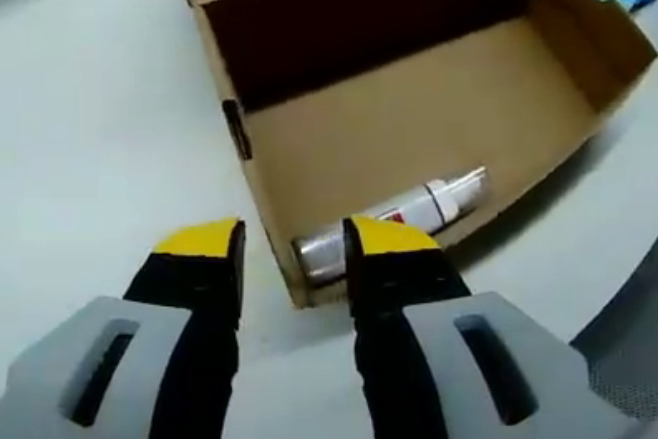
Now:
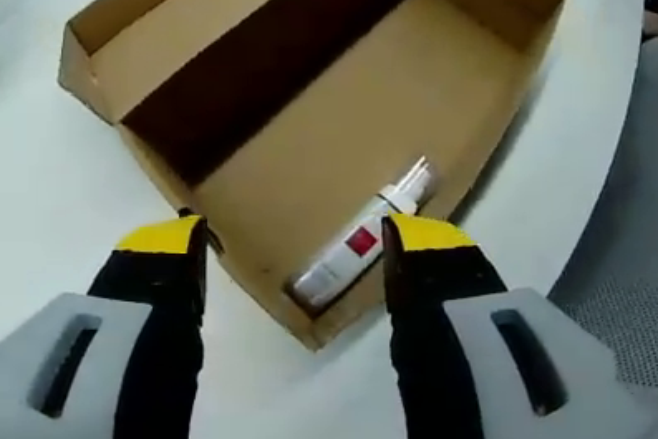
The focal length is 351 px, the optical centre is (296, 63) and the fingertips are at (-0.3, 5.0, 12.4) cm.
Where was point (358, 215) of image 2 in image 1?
[396, 199]
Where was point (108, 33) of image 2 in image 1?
out of view
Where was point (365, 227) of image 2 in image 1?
[401, 214]
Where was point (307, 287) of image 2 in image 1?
[315, 256]
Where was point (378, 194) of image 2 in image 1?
[426, 186]
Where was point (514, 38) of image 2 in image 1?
[594, 94]
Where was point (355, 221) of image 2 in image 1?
[392, 203]
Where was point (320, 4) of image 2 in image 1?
out of view
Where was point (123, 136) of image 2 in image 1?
[199, 22]
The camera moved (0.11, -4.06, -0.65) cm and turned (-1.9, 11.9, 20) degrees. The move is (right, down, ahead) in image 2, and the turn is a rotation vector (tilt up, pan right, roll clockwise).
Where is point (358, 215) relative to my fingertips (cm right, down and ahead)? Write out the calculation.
Match in image 1: (396, 199)
Lens distortion: too large to triangulate
Depth ≈ 19.8 cm
Right of the camera ≈ 3.8 cm
Down from the camera ≈ 9.3 cm
Offset = (right, down, depth) − fingertips = (3.8, 9.3, 19.8) − (-0.3, 5.0, 12.4) = (4.1, 4.3, 7.4) cm
Would the fingertips close on that exact spot? no
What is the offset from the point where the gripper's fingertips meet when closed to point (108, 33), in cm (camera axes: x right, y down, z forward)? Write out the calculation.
Match in image 1: out of view, so can't triangulate
Depth ≈ 28.7 cm
Right of the camera ≈ -17.2 cm
Down from the camera ≈ -2.7 cm
Offset = (right, down, depth) − fingertips = (-17.2, -2.7, 28.7) − (-0.3, 5.0, 12.4) = (-16.9, -7.7, 16.3) cm
Would the fingertips close on that exact spot? no
